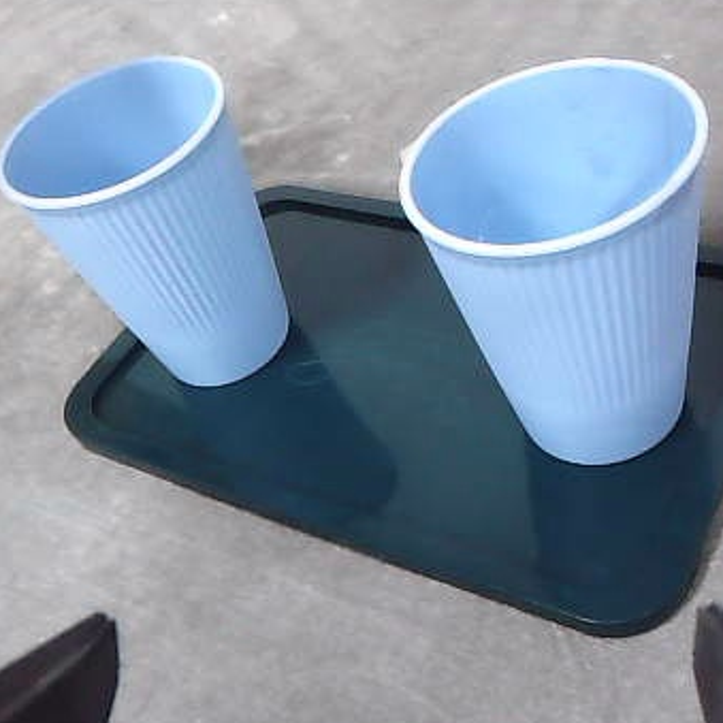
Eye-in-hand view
Which way, left or right, should you tell someone standing behind the camera and facing the same way to turn so the blue cup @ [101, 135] is straight ahead?
Options: left | right
left
If you read the photo like a line of English text, does the blue cup come before or after the middle?
Options: before | after
before
